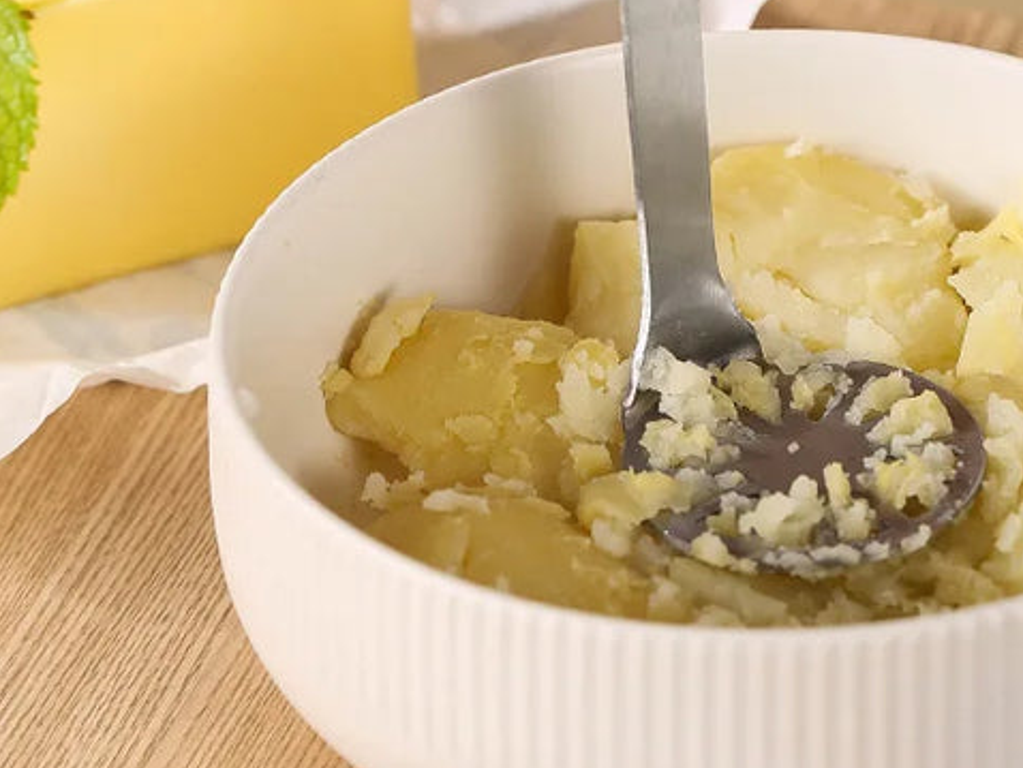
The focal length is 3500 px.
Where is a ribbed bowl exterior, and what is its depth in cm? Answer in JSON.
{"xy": [775, 698], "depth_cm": 46.9}
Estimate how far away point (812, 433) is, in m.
0.558
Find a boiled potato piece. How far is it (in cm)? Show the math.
Location: (516, 550)
Opposite edges: (382, 514), (649, 591)
Apparent size = sqrt((649 - 382)^2 + (591 - 514)^2) = 278 px
Actual size ≈ 4.1 cm
Depth = focal length * actual size / apparent size = 3500 * 4.1 / 278 = 51.6 cm
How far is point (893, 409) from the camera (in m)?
0.552
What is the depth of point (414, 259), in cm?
59.5
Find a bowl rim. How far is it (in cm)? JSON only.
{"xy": [782, 638], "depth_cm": 46.7}
